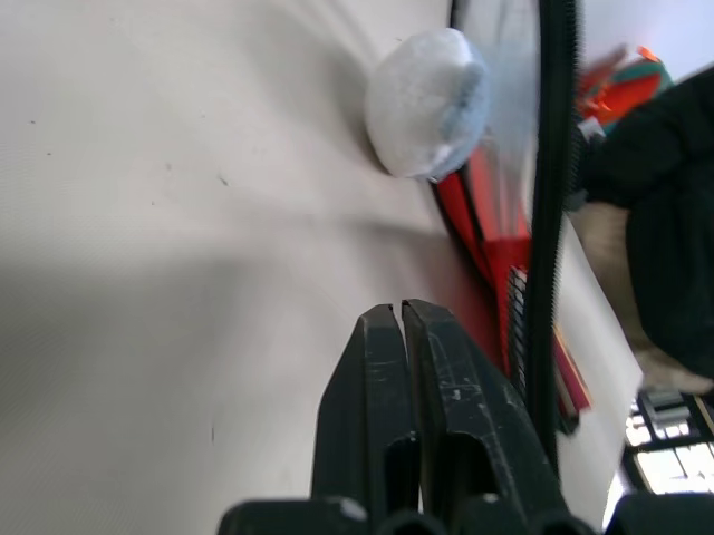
**Please tell me whether pixel (412, 210) or pixel (640, 136) is farther from the camera. Format: JSON**
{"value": "pixel (640, 136)"}

**Please tell me whether pixel (538, 247) or pixel (230, 168) is farther from the camera. Format: JSON**
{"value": "pixel (230, 168)"}

**Please tell me whether pixel (68, 275) or pixel (252, 49) is farther from the camera. Format: JSON**
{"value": "pixel (252, 49)"}

**Give the depth of pixel (540, 30) relative to the camera. Use cm. Format: JSON**
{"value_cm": 12.3}

**how far between pixel (252, 49) and pixel (68, 275)
Use cm. Format: JSON**
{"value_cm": 14.1}

